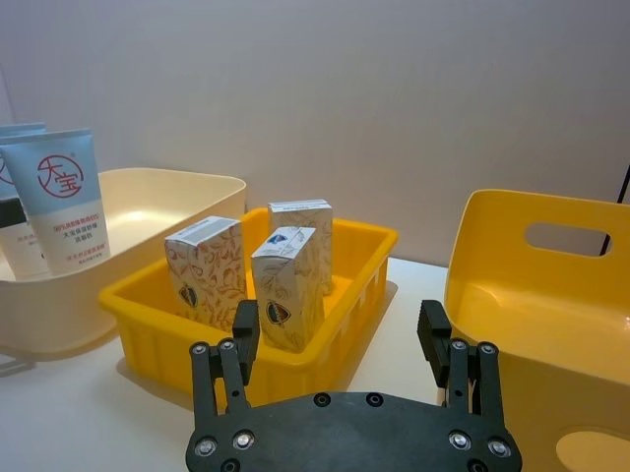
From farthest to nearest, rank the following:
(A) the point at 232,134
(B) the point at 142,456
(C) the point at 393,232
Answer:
(A) the point at 232,134 > (C) the point at 393,232 > (B) the point at 142,456

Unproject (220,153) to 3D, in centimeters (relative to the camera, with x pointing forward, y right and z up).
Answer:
(58.5, -14.5, 12.4)

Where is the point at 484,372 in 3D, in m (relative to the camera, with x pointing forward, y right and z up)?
(0.139, 0.061, -0.049)

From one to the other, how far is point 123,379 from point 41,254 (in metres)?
0.19

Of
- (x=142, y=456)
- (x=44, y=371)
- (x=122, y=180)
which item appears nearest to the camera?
(x=142, y=456)

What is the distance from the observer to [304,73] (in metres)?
0.49

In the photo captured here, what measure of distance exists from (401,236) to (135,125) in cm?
46.4

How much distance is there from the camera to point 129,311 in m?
0.27

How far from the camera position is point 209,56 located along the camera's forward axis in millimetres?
532

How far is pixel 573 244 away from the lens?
1.439 ft

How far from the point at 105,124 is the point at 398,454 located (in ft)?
2.37

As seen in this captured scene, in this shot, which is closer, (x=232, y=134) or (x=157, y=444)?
(x=157, y=444)

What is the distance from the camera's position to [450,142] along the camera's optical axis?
45.1cm

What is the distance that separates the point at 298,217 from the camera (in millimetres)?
382

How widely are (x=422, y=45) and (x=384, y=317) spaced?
0.30m

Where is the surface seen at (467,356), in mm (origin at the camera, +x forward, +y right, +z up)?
(146, 57, -46)

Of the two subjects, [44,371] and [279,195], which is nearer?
[44,371]

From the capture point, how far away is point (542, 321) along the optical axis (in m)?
0.40

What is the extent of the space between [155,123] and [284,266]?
1.495ft

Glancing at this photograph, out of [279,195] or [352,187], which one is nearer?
[352,187]

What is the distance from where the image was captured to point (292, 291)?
288 millimetres

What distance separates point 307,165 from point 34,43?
0.54m

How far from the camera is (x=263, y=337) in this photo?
12.23 inches
